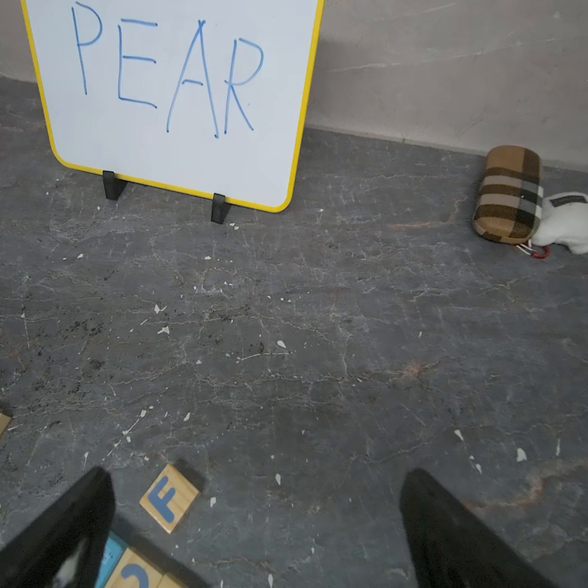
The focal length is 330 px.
**Which vertical direction in the frame gets the whiteboard at pixel x=173, y=84 over to the block at pixel x=170, y=497?**
down

**The camera is staying still. Which way should the whiteboard at pixel x=173, y=84 move so it's centred from side to side in the photo?**
right

**Assuming the camera doesn't move, which way should the block at pixel x=170, y=497 be pushed sideways so it sits in the horizontal centre of the image?**
right

**Is a gripper opening of 0.5 inches too small to fit around the block at pixel x=170, y=497?**
Yes

